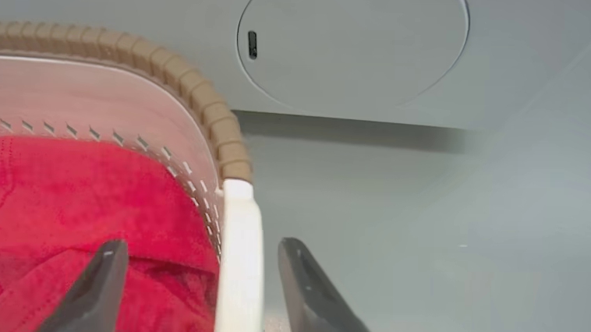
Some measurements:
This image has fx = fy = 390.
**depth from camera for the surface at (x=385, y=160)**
It's about 28.6 centimetres away.

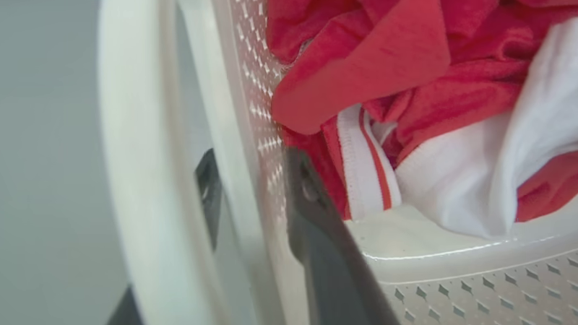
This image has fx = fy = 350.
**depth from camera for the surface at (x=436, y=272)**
It's about 20.7 centimetres away.

